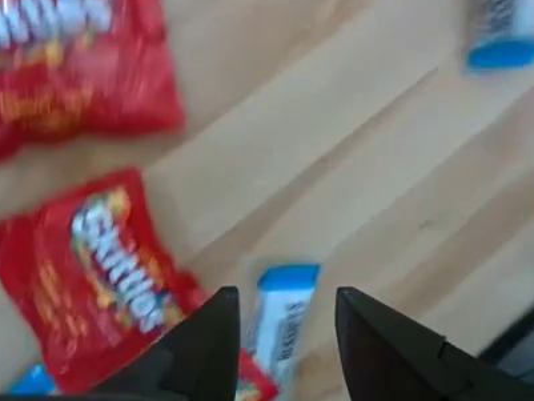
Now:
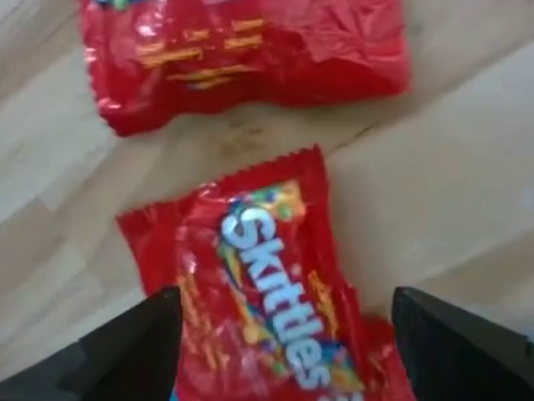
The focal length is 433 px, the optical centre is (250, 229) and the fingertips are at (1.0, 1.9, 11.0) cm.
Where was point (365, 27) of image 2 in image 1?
[153, 88]
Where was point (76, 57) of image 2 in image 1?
out of view
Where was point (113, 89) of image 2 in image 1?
out of view
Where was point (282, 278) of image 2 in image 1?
[121, 256]
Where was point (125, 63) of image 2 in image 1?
out of view
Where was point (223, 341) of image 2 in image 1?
[81, 312]
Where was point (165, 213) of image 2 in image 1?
[20, 222]
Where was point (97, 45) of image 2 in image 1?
out of view
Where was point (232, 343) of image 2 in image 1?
[88, 311]
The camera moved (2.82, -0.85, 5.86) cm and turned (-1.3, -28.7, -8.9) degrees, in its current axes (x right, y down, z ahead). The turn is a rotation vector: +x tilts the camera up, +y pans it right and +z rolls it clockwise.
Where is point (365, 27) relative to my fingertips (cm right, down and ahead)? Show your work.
Same point in image 1: (153, 88)
Lens distortion: small
Without the rotation = (153, 88) rotated by (1.3, 28.7, 8.9) degrees = (399, 76)
Shift in y = 76 - 27 = 49 px
Pixels from centre = 76 - 229 = -153 px
Depth = (focal length × move down - pixels from centre × move ahead) / shift = (433 × (-0.85) - (-153) × 5.86) / 49 = (-368.05 - (-896.58)) / 49 = 528.53 / 49 = 10.8 cm
Right of the camera = (x - centre x) × depth / focal length = (365 - 250) × 10.8 / 433 = 2.9 cm
Down from the camera = (y - centre y) × depth / focal length = (27 - 229) × 10.8 / 433 = -5.0 cm
From the fingertips = (right, down, depth) - fingertips = (2.9, -5.0, 10.8) - (1.0, 1.9, 11.0) = (1.9, -6.9, -0.2) cm
Would closing now pinch that exact spot? no
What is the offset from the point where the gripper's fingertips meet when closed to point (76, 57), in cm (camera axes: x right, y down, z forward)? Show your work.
Same point in image 1: out of view, so can't triangulate
Depth by eye ≈ 12.0 cm
Right of the camera = (x - centre x) × depth / focal length = (76 - 250) × 12.0 / 433 = -4.8 cm
Down from the camera = (y - centre y) × depth / focal length = (57 - 229) × 12.0 / 433 = -4.8 cm
From the fingertips = (right, down, depth) - fingertips = (-4.8, -4.8, 12.0) - (1.0, 1.9, 11.0) = (-5.8, -6.7, 1.0) cm
Would closing now pinch that exact spot? no
